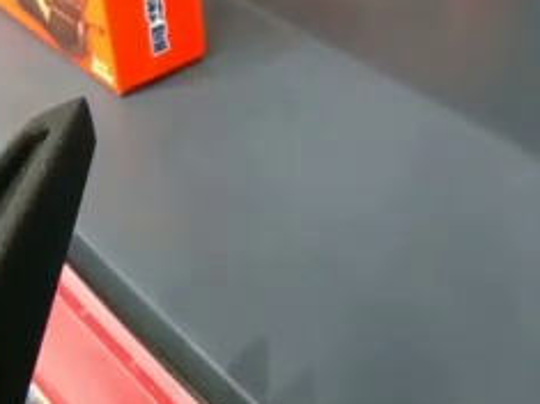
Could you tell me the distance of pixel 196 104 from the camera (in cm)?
25.9

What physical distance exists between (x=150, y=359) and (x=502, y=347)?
0.289 ft

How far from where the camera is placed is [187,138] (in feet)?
0.817

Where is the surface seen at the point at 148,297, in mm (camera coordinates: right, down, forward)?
(-32, 25, 209)

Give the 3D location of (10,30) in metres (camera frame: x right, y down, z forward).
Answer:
(-0.101, -0.068, 0.304)

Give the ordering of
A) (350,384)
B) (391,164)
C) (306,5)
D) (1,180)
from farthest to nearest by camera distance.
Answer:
1. (306,5)
2. (391,164)
3. (350,384)
4. (1,180)

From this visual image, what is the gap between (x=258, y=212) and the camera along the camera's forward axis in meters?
0.225

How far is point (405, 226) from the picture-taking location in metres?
0.217

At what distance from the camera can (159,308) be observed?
207 millimetres

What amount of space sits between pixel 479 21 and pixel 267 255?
137 mm

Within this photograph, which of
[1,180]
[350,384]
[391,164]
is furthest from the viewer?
[391,164]

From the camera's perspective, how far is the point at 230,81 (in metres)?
0.267

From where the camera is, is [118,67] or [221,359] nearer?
[221,359]

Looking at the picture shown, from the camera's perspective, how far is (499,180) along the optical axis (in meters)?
0.227

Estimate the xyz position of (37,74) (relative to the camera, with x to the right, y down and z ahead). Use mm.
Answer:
(-82, -46, 278)

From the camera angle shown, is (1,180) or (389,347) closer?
(1,180)

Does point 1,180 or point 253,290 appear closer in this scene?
point 1,180

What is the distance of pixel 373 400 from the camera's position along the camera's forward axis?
18.2 cm

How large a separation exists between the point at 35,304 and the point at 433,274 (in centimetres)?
12.8

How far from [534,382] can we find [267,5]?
0.594 feet

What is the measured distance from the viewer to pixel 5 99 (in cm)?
26.6

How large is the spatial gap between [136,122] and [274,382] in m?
0.107

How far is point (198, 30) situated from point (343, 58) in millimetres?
53
